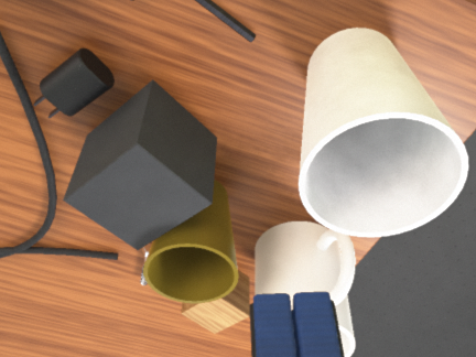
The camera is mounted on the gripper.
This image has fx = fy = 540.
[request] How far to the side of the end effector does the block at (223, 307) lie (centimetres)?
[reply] left: 1.9
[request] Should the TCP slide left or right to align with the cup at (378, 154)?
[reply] right
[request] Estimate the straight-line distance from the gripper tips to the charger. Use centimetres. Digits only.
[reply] 26.9
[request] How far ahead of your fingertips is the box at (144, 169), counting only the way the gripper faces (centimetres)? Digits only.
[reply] 17.9
